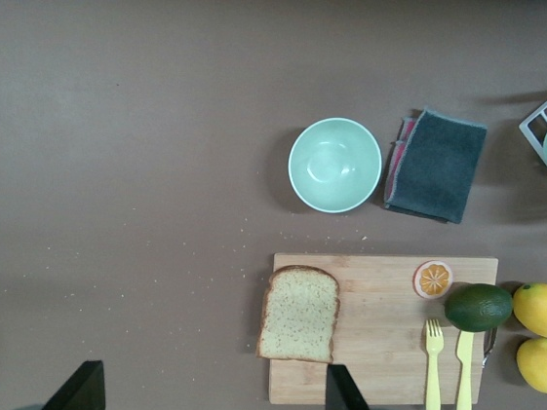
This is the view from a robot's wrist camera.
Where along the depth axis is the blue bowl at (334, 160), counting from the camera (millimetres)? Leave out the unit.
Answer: 518
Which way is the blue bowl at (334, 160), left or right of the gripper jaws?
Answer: right
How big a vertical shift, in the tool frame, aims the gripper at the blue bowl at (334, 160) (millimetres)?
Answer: up by 121
